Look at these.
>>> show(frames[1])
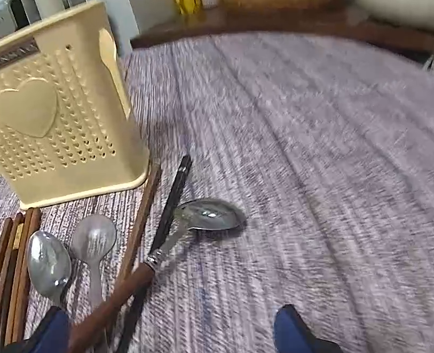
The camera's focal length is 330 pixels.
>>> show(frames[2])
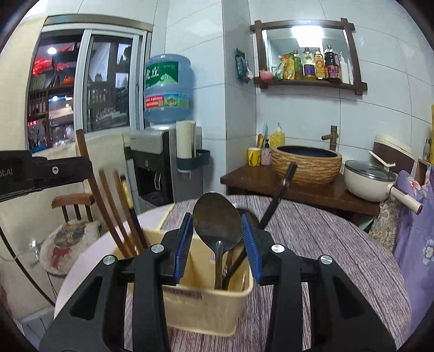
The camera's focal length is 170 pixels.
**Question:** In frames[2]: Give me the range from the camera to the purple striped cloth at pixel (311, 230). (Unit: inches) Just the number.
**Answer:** 15.3

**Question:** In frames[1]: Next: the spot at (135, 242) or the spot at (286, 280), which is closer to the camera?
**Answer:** spot at (286, 280)

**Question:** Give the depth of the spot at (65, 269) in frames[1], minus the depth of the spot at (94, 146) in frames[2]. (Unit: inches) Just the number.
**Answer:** -19.9

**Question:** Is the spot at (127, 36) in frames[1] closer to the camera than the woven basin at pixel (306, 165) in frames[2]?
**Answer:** No

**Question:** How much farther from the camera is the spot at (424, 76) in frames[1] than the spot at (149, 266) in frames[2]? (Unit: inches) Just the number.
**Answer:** 12.8

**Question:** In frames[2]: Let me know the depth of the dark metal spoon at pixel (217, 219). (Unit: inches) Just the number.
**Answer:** 4.8

